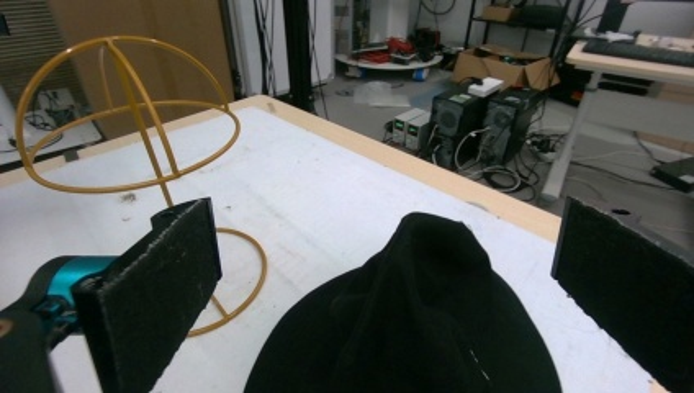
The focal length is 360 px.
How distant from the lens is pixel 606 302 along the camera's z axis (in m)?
0.076

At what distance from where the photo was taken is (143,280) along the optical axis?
61 mm

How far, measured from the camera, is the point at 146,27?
175.9cm

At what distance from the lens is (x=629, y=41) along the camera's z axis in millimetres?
1345

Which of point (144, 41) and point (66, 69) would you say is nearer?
point (144, 41)

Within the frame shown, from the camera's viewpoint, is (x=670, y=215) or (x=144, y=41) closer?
(x=144, y=41)

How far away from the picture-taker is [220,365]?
0.319m

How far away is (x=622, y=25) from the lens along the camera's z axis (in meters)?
2.643

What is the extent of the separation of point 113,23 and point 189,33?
345 mm

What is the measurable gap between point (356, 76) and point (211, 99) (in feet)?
4.692

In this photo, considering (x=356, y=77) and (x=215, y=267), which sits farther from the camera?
(x=356, y=77)

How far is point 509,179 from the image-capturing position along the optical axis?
1786 mm

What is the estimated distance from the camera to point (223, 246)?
17.53 inches

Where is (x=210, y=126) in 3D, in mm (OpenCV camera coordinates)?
(-282, -142, 732)

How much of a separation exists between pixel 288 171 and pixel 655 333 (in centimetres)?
55.2

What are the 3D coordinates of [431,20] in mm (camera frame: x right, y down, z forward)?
(825, -1716, 3469)

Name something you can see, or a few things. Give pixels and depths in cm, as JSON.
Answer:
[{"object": "stand", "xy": [139, 126], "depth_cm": 29.1}, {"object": "hat", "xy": [410, 326], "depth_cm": 20.0}]

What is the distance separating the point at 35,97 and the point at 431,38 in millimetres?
3024
